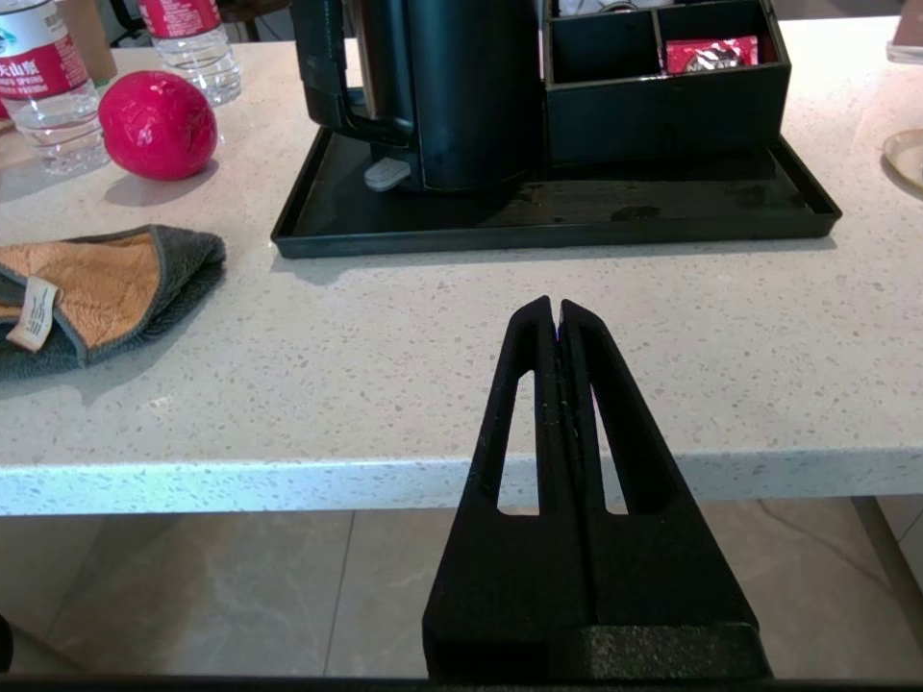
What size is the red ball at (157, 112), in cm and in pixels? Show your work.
Physical span ≈ 7.8 cm
Edge pixels: (157, 71), (157, 179)
Span in pixels = 179 - 71 = 108 px
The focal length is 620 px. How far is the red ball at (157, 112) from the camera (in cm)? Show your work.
Depth = focal length × physical span / span in pixels = 620 × 7.8 / 108 = 44.8 cm
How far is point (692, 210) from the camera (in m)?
0.424
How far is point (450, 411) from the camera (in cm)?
30.7
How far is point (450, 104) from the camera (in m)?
0.403
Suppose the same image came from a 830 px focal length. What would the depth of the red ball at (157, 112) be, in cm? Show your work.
Depth = focal length × physical span / span in pixels = 830 × 7.8 / 108 = 59.9 cm
